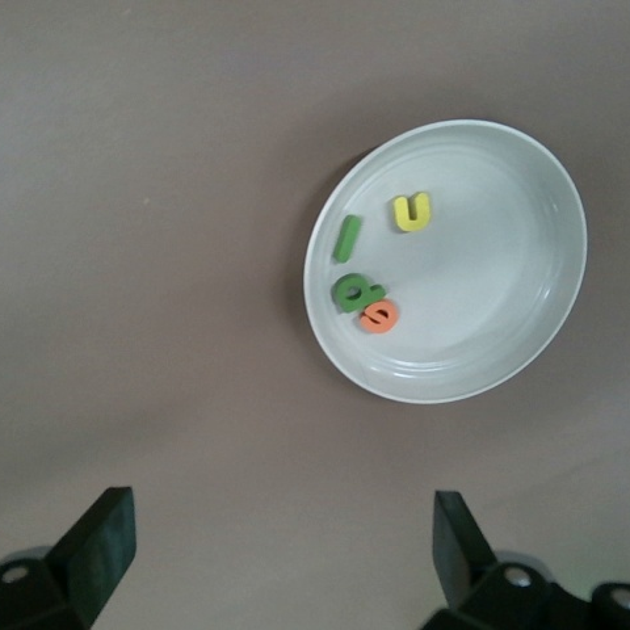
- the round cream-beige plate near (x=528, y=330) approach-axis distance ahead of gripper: 8.7 in
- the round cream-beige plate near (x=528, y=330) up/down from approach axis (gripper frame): Up: 1.0 in
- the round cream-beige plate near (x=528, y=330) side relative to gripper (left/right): Right
